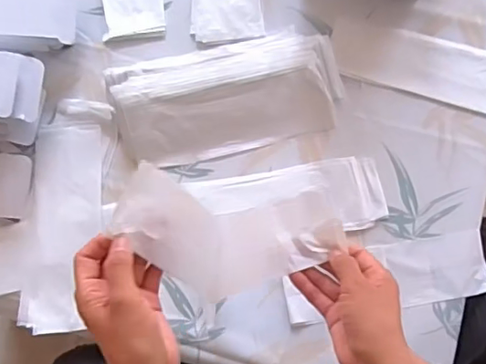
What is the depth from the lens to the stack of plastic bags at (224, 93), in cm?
70.0
